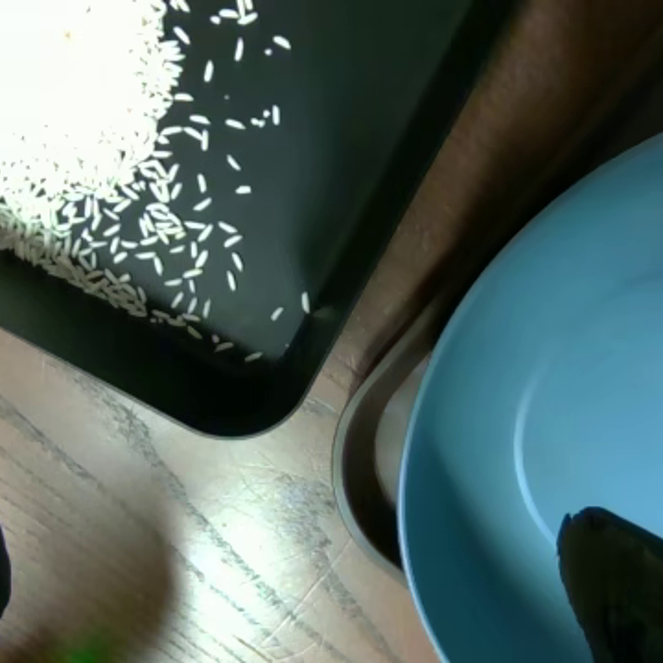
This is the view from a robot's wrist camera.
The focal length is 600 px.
Operator: How much left-right adjustment before the fingers are lined up with the black tray seen at (371, 83)? Reply in plain English.
Robot: The lateral move that lines the hand up with the black tray seen at (371, 83) is 1.1 inches right.
Operator: Project the fingertip-to-black tray seen at (371, 83) vector onto the approach axis: how long is it? Reply in plain English.
Robot: The forward offset of the black tray seen at (371, 83) from the gripper's fingertips along the gripper's axis is 5.1 inches.
Operator: For the hand to aim right at the black tray seen at (371, 83), up or down according to its camera? Reply in plain English.
Robot: In the camera picture, the jaws need to travel toward the black tray seen at (371, 83) by going up.
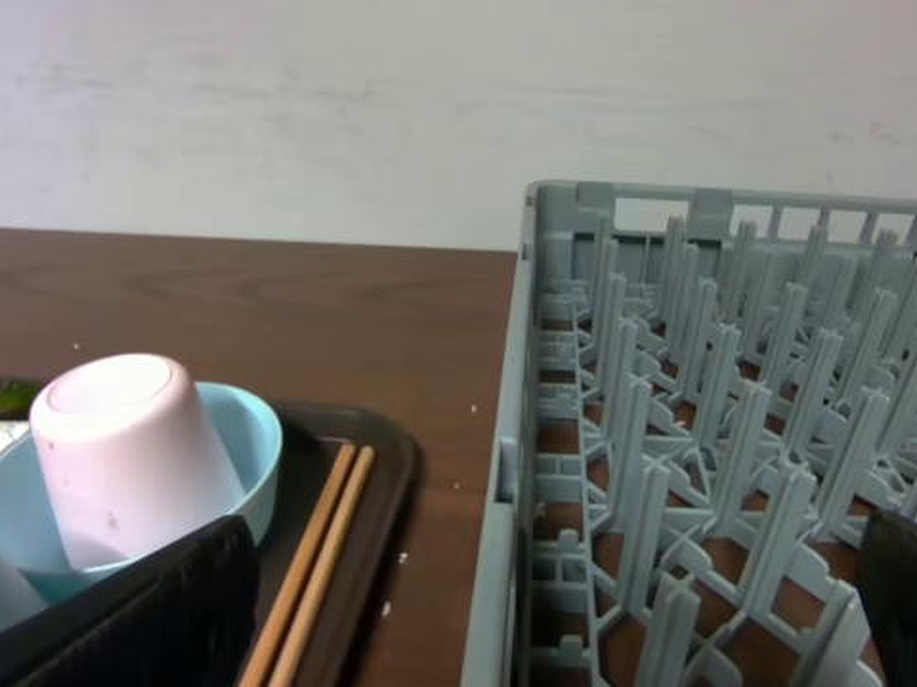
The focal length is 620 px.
Operator: How much left-right adjustment before the fingers are lined up with the black tray seen at (321, 426)? Reply in plain English.
Robot: The lateral move that lines the hand up with the black tray seen at (321, 426) is 5.2 inches left.
Operator: Project the fingertip-to-black tray seen at (321, 426) vector onto the approach axis: how long is it? Reply in plain English.
Robot: The forward offset of the black tray seen at (321, 426) from the gripper's fingertips along the gripper's axis is 9.5 inches.
